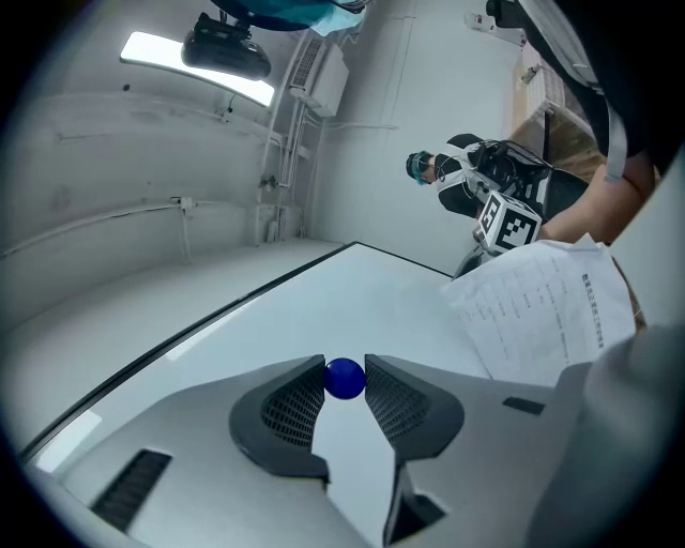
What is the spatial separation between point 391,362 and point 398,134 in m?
2.535

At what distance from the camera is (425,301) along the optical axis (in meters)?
0.415

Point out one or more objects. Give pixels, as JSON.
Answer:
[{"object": "small blue magnet", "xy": [345, 380]}]

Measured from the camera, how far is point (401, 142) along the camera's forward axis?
1673 millimetres

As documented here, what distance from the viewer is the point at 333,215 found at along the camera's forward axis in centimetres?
232.9

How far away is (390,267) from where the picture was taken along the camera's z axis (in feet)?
1.915

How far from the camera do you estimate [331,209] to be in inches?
91.04

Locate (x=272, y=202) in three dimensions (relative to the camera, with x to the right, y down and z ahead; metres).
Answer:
(-0.836, -0.859, 1.750)

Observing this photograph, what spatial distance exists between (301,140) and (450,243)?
2407mm

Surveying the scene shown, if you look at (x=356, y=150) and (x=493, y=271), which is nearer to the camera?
(x=493, y=271)

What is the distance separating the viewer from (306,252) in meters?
1.901

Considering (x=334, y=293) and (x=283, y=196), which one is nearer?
(x=334, y=293)

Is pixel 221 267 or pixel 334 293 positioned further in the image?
pixel 221 267

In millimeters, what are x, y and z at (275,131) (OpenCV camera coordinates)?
(-784, -1686, 1445)

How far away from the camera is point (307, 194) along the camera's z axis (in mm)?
2260

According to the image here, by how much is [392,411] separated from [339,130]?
2.817m

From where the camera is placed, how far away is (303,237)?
2461 mm

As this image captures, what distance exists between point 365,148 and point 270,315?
2434 millimetres
